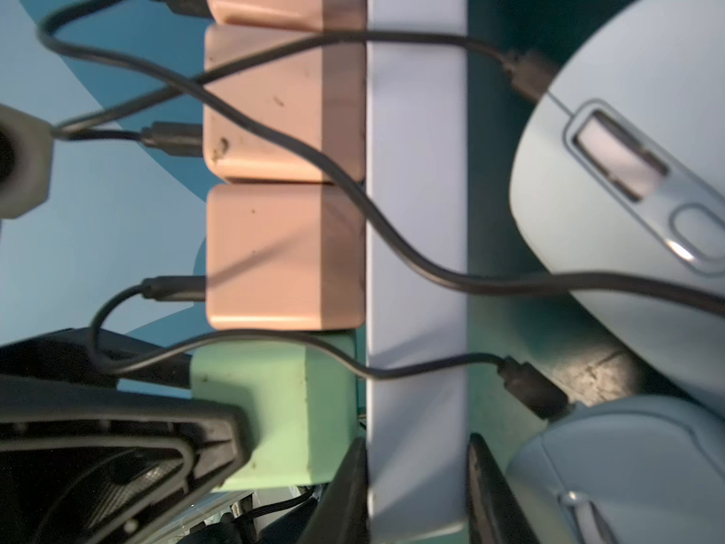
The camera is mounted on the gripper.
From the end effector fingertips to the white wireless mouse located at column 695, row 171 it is 0.093 metres.
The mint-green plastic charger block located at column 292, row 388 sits 0.041 metres from the gripper's fingertips.
